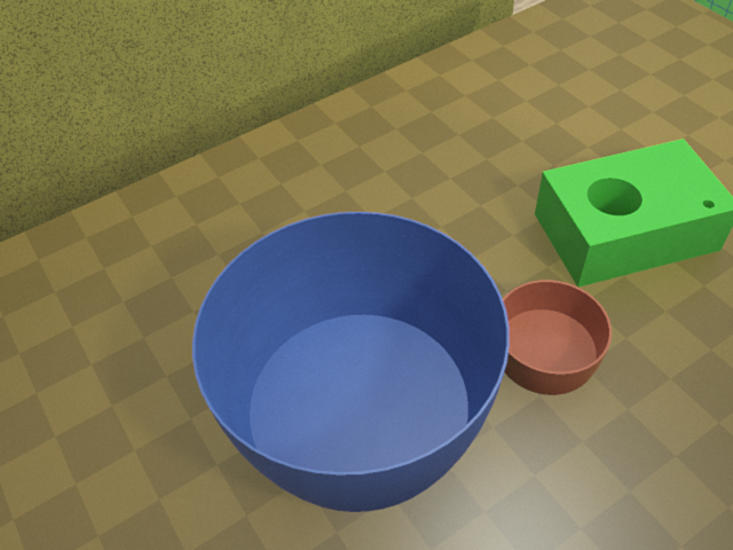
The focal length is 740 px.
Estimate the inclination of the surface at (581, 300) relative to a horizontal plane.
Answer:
87 degrees
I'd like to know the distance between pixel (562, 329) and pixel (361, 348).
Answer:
15.6 centimetres
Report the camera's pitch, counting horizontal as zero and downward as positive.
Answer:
51 degrees
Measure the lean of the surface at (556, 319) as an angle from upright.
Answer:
89 degrees
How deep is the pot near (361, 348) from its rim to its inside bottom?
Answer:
9.8 centimetres
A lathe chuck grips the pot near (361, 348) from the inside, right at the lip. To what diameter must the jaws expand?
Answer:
19.3 centimetres
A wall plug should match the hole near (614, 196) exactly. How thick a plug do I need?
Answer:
4.3 centimetres
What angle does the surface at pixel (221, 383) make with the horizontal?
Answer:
79 degrees
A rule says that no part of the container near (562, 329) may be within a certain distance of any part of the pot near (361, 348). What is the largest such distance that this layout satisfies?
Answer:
1.7 centimetres
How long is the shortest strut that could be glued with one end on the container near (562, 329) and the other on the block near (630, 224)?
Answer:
2.9 centimetres
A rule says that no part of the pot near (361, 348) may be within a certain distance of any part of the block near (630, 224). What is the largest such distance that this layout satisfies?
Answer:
11.1 centimetres
